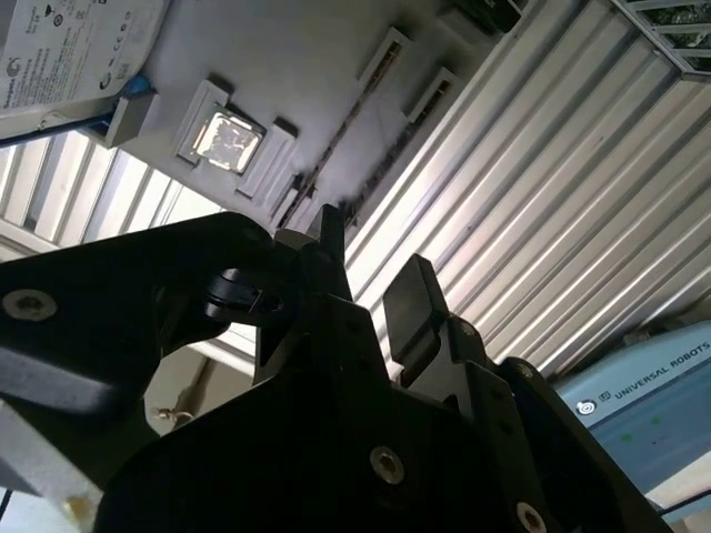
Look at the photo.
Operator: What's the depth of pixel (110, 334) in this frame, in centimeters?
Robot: Pixel (110, 334) sits about 6.8 centimeters away.
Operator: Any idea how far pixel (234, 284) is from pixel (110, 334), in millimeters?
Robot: My estimate is 31 millimeters.
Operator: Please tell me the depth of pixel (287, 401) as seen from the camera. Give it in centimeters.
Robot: Close to 7.6 centimeters.
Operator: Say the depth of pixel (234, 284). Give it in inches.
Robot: The camera is 3.8 inches from pixel (234, 284).
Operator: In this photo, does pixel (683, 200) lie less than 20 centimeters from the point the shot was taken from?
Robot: no
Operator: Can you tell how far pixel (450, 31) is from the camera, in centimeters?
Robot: Depth: 25.8 centimeters.
